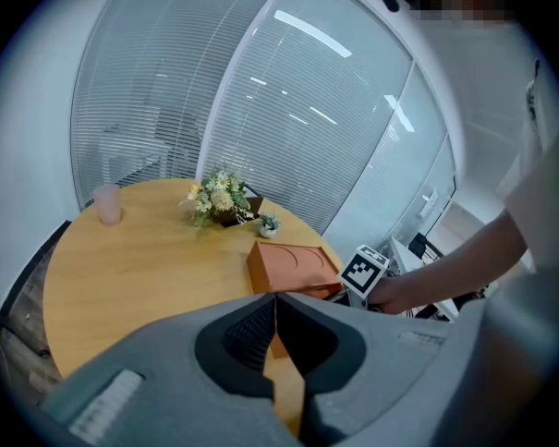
Which lies at the greater depth: pixel (343, 224) or pixel (292, 259)?
Answer: pixel (343, 224)
Farther one, the container at (288, 264) or pixel (384, 224)?
Answer: pixel (384, 224)
How far is the container at (288, 264) to pixel (384, 224)? Give it in mm. Roughly is fine. Just the number.
Answer: 1719
Estimate the camera's range to pixel (327, 107). Give it in mm. Roughly is fine. Just the number.
Answer: 676
Distance of pixel (319, 271) from the lens? Give it in mm. Roughly is fine. Just the number.
Answer: 378
How far from the camera would you say pixel (386, 124) is? Give it in mm. Roughly is fine. Just the number.
Answer: 787
